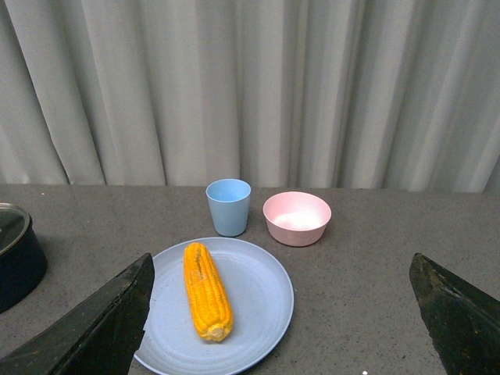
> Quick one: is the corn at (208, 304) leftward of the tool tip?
Yes
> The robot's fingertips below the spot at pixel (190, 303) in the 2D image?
No
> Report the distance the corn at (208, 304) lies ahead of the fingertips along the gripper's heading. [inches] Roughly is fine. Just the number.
7
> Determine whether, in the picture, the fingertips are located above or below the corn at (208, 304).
Above
